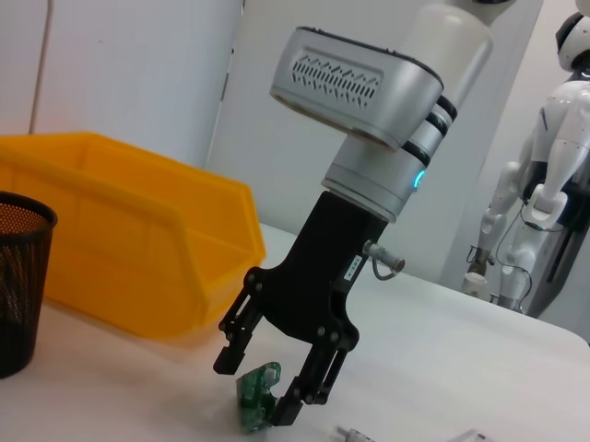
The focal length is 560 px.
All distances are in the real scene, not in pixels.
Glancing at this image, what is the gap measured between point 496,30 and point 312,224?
1.784ft

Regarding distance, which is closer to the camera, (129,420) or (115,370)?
(129,420)

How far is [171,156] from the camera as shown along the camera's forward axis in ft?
2.60

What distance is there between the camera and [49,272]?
1.539ft

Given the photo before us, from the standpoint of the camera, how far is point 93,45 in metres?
0.55

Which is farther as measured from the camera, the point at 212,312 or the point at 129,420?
the point at 212,312

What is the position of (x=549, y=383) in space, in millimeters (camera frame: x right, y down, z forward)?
(270, 166, 587)

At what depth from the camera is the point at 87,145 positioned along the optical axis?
1.882 feet

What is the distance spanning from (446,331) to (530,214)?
1.27 meters

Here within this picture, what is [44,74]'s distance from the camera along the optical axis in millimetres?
502

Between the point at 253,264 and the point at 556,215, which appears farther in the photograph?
the point at 556,215

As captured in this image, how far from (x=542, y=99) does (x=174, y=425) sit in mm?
2334

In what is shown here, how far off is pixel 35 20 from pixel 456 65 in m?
0.34

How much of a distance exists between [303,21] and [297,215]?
0.953 ft

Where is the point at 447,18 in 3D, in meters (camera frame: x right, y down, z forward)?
(0.099, -0.128, 0.354)

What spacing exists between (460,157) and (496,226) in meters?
1.63

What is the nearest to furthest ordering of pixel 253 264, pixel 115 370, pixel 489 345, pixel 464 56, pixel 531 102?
pixel 464 56, pixel 115 370, pixel 253 264, pixel 489 345, pixel 531 102

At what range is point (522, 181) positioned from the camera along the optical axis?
2.14 m

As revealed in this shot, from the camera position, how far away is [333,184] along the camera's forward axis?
1.193 ft

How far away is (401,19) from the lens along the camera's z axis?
792mm

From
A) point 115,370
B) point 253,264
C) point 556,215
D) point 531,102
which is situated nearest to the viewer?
point 115,370

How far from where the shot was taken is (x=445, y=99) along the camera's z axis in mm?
356

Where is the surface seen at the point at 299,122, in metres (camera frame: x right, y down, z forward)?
(0.016, -0.154, 0.857)
